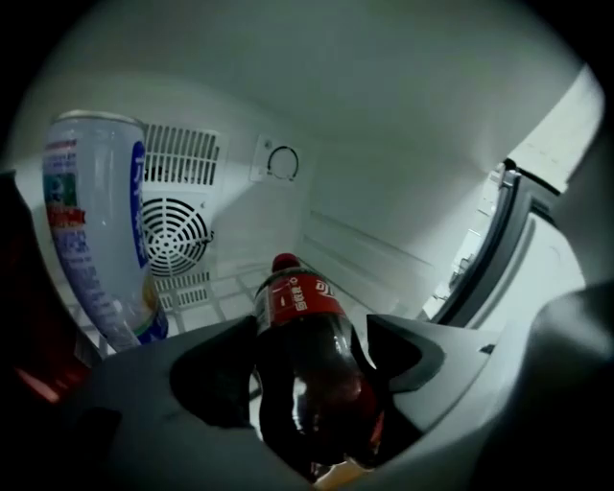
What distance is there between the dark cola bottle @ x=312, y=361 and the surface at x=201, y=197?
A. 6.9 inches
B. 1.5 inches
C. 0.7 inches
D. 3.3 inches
A.
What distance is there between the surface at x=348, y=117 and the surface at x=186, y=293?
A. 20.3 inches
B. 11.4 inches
B.
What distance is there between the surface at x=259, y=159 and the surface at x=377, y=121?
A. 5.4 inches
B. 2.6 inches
A.
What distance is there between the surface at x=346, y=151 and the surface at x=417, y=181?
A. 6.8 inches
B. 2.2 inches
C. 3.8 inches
C.
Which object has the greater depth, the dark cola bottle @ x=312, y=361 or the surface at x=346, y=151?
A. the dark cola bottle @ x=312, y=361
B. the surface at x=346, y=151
B.
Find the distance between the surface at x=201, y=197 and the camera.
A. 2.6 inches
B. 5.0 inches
B.
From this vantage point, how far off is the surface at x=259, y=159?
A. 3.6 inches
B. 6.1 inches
B.
